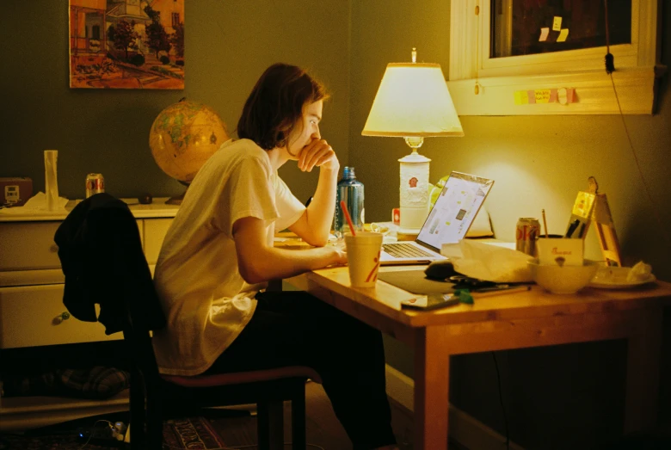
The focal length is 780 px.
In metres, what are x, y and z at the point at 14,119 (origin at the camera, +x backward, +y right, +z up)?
(-3.23, -1.32, 0.44)

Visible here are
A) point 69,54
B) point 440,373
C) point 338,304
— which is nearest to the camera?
point 440,373

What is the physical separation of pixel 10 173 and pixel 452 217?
6.25 ft

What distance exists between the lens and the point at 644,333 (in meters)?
1.81

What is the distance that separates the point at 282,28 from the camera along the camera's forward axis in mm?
3602

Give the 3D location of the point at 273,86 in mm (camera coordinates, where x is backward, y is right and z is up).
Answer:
(-2135, -170, 377)

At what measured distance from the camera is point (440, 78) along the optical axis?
2537 millimetres

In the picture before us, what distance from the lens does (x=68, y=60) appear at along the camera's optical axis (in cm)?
328

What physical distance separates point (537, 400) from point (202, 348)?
1087 millimetres

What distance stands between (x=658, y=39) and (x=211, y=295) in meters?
1.27

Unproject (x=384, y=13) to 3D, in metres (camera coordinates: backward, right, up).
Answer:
(-3.38, 0.21, 0.91)

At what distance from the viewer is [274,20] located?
3.58 metres

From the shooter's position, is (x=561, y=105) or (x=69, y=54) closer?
(x=561, y=105)

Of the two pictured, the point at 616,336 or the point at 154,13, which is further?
the point at 154,13

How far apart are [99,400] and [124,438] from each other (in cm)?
22

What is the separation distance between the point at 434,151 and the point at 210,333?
4.48ft

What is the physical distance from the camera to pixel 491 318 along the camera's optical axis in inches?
64.6

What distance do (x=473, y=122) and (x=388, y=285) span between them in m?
1.00

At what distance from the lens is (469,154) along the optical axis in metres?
2.72

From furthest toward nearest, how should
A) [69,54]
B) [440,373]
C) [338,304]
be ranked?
[69,54] > [338,304] > [440,373]

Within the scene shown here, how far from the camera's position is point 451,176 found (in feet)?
8.29

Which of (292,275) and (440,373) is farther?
(292,275)

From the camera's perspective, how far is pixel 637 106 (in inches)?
76.8
